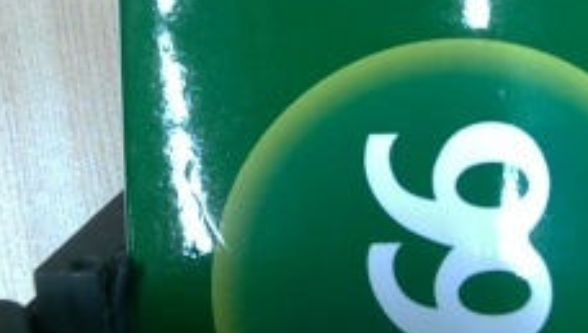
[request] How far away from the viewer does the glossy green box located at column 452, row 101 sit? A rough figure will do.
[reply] 62 mm
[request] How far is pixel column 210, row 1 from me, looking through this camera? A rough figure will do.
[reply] 67 mm
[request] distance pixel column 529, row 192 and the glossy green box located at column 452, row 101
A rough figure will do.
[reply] 14 mm
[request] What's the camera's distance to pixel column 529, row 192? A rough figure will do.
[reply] 62 mm
